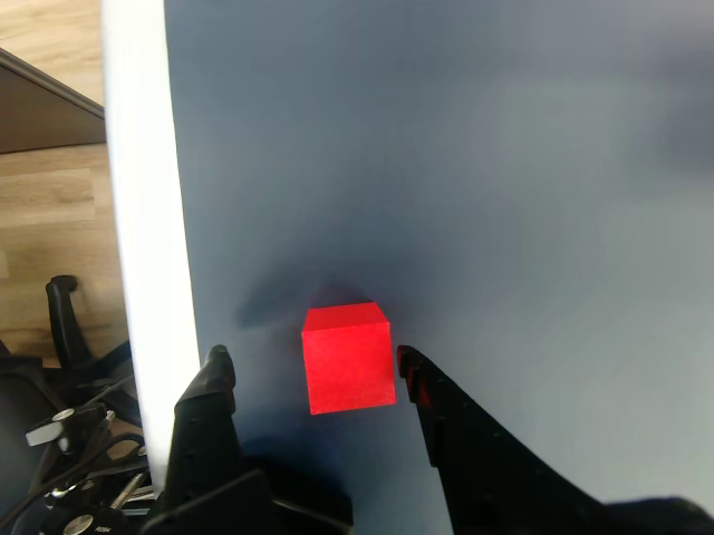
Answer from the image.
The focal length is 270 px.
Can you tell how far the spot at (x=602, y=298) is from the camera? ~0.175 m.
Can you tell how far the spot at (x=279, y=319) is from the camera? ~0.169 m.
Need depth of the spot at (x=600, y=330) from the camera. ~0.176 m.
From the camera, how far is the spot at (x=514, y=311)? ~0.173 m.
Quick one: depth of the spot at (x=378, y=294)? ~0.170 m.
